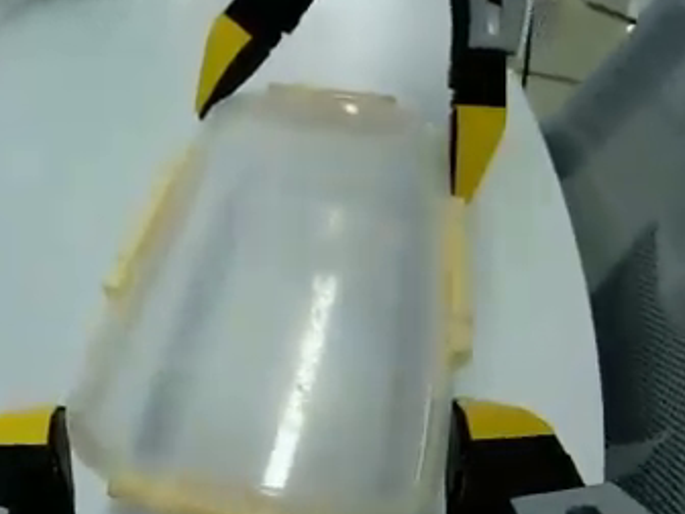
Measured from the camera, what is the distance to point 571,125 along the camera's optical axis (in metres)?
0.297

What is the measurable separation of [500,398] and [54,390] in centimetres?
21.3

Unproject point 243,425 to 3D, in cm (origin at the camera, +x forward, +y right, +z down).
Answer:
(14.6, -3.3, 6.2)

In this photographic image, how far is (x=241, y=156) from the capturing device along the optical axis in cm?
21.6

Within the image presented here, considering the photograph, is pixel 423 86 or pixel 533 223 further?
pixel 423 86

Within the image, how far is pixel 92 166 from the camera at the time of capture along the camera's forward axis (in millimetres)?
254

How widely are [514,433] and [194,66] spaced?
0.355 m

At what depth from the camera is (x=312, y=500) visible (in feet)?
0.436

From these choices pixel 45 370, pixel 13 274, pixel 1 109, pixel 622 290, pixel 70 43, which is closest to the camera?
pixel 45 370

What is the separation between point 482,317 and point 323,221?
0.097 meters

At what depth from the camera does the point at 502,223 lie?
0.254 meters

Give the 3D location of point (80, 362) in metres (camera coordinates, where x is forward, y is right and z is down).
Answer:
(0.179, -0.124, 0.055)

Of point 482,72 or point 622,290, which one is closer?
point 482,72

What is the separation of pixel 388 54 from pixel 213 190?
9.51 inches

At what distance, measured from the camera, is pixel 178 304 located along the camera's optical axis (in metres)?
0.169

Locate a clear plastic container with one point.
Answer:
[286,309]

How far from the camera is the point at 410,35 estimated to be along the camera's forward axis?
386 mm

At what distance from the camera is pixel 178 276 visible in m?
0.176
